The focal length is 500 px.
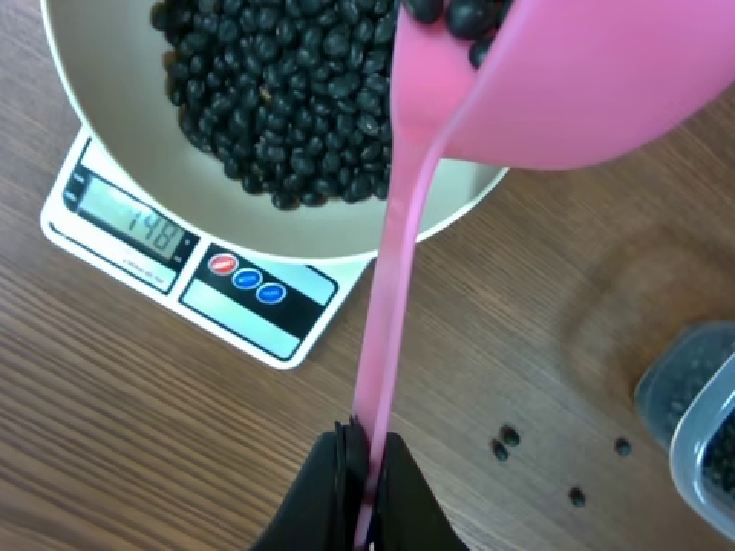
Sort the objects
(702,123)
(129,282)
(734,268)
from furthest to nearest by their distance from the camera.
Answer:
(734,268) > (702,123) > (129,282)

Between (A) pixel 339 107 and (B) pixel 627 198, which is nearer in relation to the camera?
(A) pixel 339 107

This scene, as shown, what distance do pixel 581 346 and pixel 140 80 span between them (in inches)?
10.87

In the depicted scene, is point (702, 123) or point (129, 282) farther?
point (702, 123)

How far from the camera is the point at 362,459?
0.08m

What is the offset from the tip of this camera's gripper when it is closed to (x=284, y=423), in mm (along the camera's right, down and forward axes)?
(-49, 55, 205)

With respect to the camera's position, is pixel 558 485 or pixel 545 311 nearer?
pixel 545 311

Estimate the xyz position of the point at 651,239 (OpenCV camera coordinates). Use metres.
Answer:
(0.169, -0.021, 0.295)

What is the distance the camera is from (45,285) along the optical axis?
0.881ft

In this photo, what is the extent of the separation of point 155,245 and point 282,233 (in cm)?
9.6

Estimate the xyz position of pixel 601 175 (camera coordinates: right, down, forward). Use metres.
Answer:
(0.133, -0.057, 0.284)

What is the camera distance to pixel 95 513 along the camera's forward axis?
302mm

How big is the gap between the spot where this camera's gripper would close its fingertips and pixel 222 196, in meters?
0.14

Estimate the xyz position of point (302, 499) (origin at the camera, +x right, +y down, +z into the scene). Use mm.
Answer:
(-9, 30, 65)

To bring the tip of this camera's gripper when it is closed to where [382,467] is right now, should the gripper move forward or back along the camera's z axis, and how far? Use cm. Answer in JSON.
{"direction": "back", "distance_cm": 1.9}

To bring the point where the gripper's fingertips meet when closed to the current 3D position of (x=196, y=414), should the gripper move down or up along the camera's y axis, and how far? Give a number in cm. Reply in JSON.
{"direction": "down", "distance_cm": 4.8}

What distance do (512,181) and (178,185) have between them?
0.18 m

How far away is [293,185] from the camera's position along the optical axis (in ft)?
0.71

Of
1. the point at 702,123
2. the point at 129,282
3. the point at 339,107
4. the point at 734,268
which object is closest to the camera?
the point at 339,107

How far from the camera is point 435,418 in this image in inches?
12.13

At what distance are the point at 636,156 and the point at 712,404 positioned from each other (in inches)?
5.45

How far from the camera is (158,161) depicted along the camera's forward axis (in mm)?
183

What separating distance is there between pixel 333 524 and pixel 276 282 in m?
0.20

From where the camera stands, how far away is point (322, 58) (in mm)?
195

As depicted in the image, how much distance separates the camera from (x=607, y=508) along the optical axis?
1.099ft

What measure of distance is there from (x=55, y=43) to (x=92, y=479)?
254 millimetres

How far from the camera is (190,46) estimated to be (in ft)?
0.65
